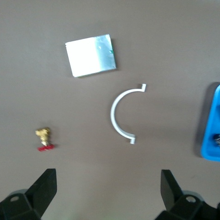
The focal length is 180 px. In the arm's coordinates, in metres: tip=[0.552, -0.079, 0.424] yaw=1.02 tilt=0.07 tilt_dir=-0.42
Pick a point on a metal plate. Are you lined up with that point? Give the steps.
Metal plate: pixel (91, 55)
Where the gripper would land: (115, 110)
Offset right in the image ≈ -0.066 m
Offset up in the image ≈ 0.173 m
Image right, in the arm's axes = (cos(yaw), sin(yaw)) = (cos(1.02), sin(1.02)) = (0.523, 0.852)
Image up, in the arm's axes = (-sin(yaw), cos(yaw)) = (-0.852, 0.523)
Move = offset right · image right + offset up · image up = -0.066 · (0.523, 0.852) + 0.173 · (-0.852, 0.523) = (-0.182, 0.034) m
New position = tip + move = (0.552, -0.079) + (-0.182, 0.034) = (0.370, -0.045) m
Distance to move = √((-0.182)² + 0.034²) = 0.185 m
Lined up (within 0.02 m)? 0.185 ≥ 0.02, so no
